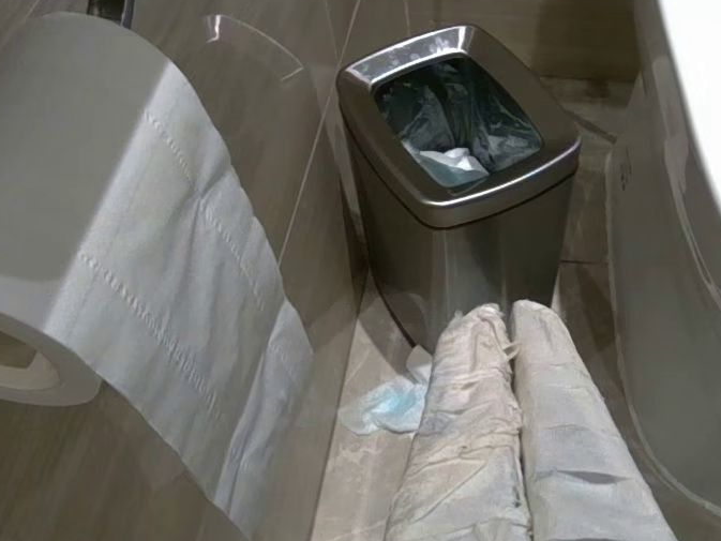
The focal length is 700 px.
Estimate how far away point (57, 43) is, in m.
0.206
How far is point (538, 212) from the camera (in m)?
0.653
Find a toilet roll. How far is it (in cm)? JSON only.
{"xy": [74, 214], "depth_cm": 19.0}
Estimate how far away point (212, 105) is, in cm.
45.5
